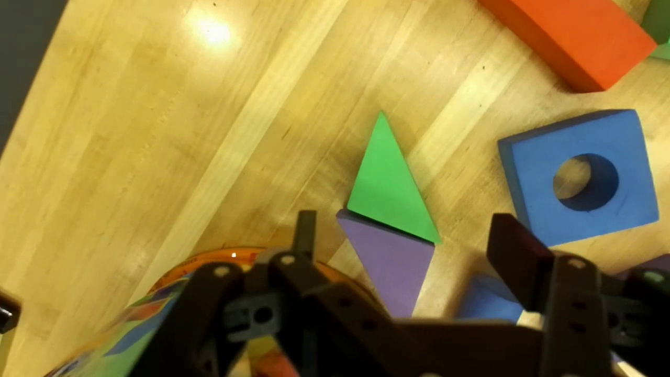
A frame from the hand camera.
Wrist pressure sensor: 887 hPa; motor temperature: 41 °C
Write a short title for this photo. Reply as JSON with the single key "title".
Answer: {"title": "Colorful blocks on a wooden surface beneath a gripper"}
How far is the wooden table located at <252, 104> from me, looking through this camera (centimeters)? Answer in a sentence.
Answer: In this image, the depth of the wooden table located at <252, 104> is roughly 31.7 centimetres.
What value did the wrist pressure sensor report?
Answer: The wrist pressure sensor reported 887 hPa.
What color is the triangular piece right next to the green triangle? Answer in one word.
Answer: Purple
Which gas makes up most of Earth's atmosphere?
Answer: Nitrogen makes up most of Earth's atmosphere.
distance from camera to the green triangular block located at <391, 190> (centimeters)? Answer in a sentence.
Answer: Along the camera's viewing axis, the green triangular block located at <391, 190> is 28.3 centimetres out.
Compute the depth of the spot at pixel <570, 35> in camera coordinates. [centimeters] Answer in a sentence.
Answer: From the viewpoint of this photo, the spot at pixel <570, 35> is 24.1 centimetres away.
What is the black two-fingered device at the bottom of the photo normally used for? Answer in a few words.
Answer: Grasping and holding objects
How far does the purple triangular block located at <394, 267> lie from the point of view of this shot (centimeters)? Answer in a sentence.
Answer: From the lens, the purple triangular block located at <394, 267> is about 29.1 centimetres away.
